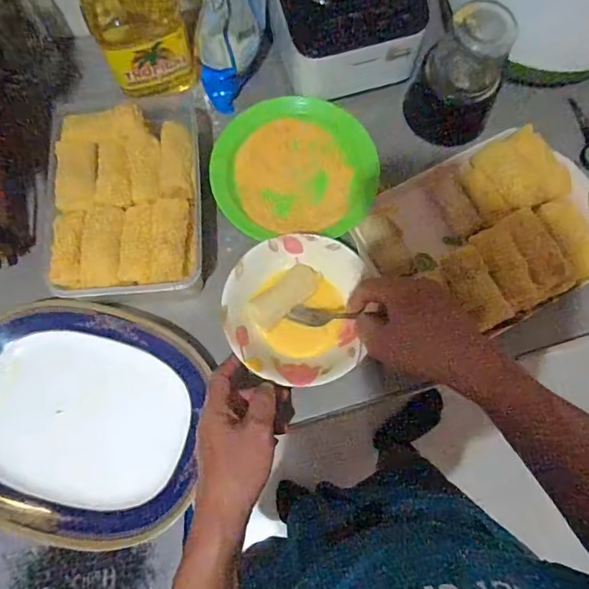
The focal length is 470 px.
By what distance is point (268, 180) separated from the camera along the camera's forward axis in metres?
0.591

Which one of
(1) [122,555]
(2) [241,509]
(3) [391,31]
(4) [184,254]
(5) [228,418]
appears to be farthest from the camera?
(1) [122,555]

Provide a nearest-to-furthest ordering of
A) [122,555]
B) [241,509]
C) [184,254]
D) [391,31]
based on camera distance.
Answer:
[241,509] < [184,254] < [391,31] < [122,555]

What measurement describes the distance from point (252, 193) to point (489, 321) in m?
0.315

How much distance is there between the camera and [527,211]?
519mm

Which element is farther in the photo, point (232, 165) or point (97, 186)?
point (232, 165)

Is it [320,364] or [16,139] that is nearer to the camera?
[320,364]

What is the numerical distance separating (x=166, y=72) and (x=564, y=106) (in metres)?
0.514

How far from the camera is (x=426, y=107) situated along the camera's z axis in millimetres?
612

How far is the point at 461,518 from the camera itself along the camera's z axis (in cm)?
40.0

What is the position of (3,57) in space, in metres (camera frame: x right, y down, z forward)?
(-0.334, -0.272, 0.553)

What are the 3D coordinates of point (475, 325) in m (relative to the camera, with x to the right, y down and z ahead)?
(0.193, 0.033, 0.496)

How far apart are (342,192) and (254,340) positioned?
216mm

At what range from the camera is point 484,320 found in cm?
49.6

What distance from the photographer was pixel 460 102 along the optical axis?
587mm

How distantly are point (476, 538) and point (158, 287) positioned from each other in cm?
39.6

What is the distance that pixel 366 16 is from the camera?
0.560 meters

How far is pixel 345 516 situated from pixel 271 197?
1.217 feet

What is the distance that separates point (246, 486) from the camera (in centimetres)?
39.0

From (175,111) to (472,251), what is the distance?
1.213ft

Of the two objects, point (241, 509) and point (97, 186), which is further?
point (97, 186)

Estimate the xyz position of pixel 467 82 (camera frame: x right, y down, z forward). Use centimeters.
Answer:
(20.9, -25.6, 57.1)

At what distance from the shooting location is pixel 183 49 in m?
0.579
